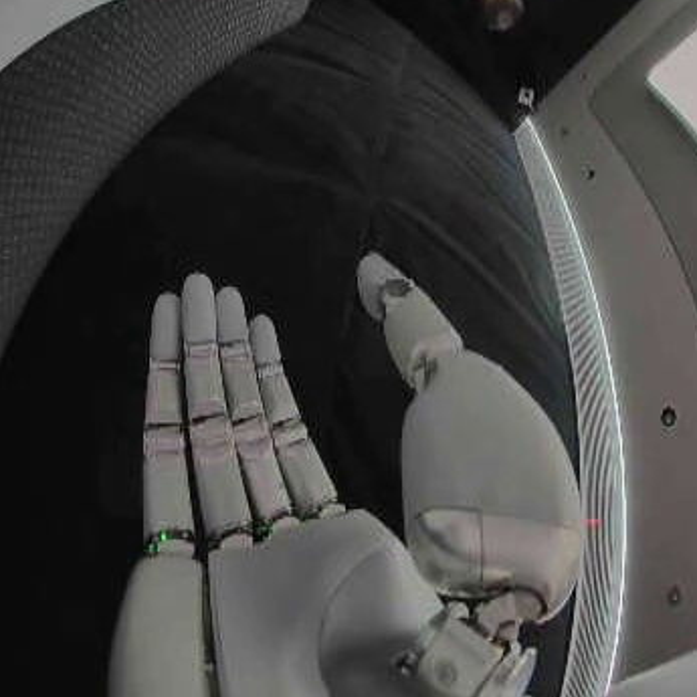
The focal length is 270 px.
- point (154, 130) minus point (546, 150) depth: -1.947 m
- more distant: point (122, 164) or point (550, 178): point (550, 178)
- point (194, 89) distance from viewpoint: 0.264 m
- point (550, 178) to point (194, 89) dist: 3.031 m
